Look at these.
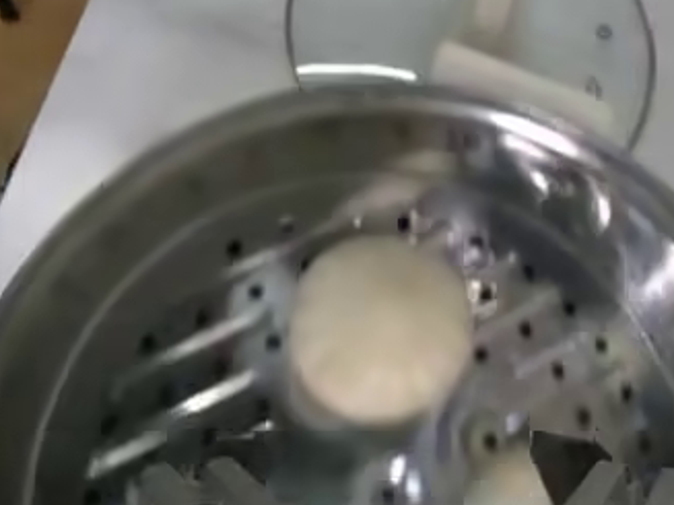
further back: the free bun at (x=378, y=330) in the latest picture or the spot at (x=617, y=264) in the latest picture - the spot at (x=617, y=264) in the latest picture
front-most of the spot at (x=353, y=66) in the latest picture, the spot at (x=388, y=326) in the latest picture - the spot at (x=388, y=326) in the latest picture
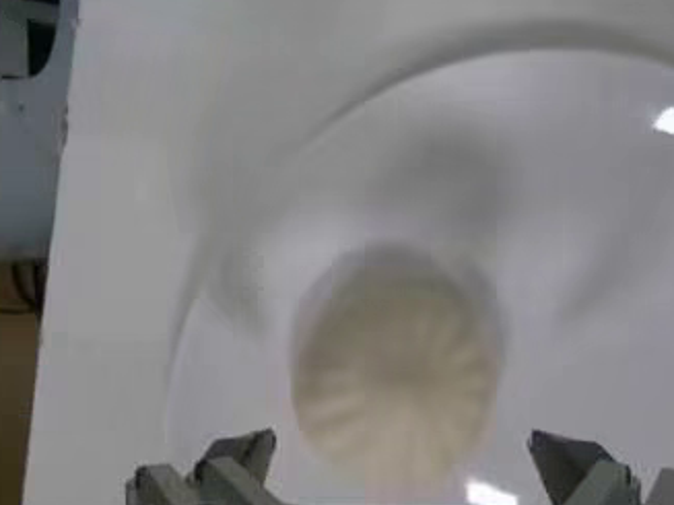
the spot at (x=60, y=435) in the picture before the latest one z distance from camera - 27.2 cm
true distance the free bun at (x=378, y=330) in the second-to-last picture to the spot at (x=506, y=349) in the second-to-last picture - 7.5 cm
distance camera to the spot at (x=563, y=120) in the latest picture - 27.9 cm
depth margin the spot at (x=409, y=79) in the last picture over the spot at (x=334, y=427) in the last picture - 4.4 cm
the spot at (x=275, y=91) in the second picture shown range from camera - 30.3 cm
